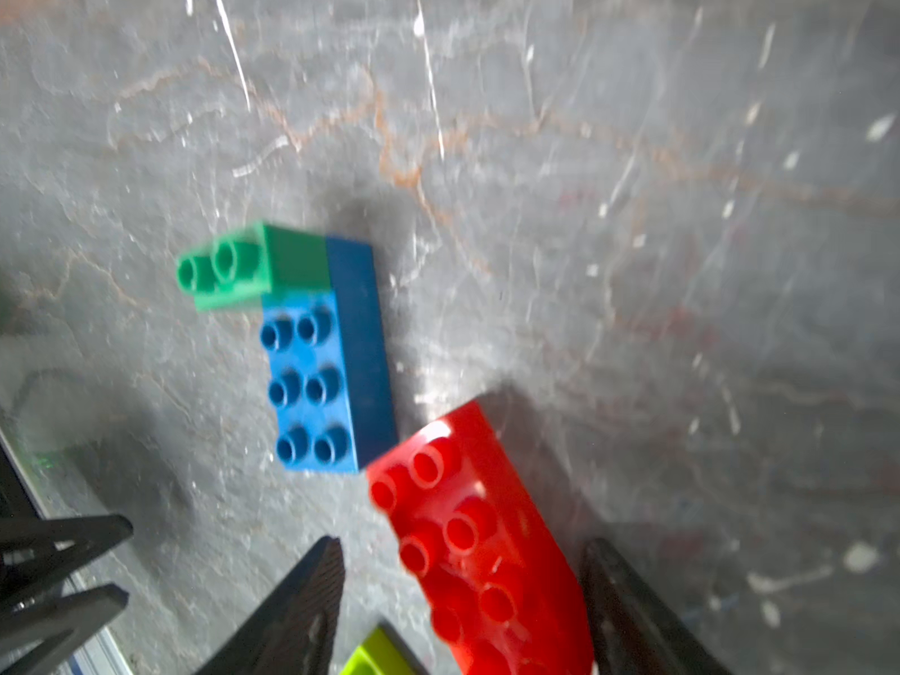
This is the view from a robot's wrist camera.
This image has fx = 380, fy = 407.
1. Is pulling the dark green brick at pixel (244, 267) to the left in the photo a way to move it away from the red brick at pixel (474, 539)?
Yes
2. Counting the red brick at pixel (474, 539) and the dark green brick at pixel (244, 267), how many lie further right in the image than the dark green brick at pixel (244, 267): one or none?
One
3. If fog creeps into the image from the top edge, which of the dark green brick at pixel (244, 267) or the red brick at pixel (474, 539) is swallowed first?
The dark green brick
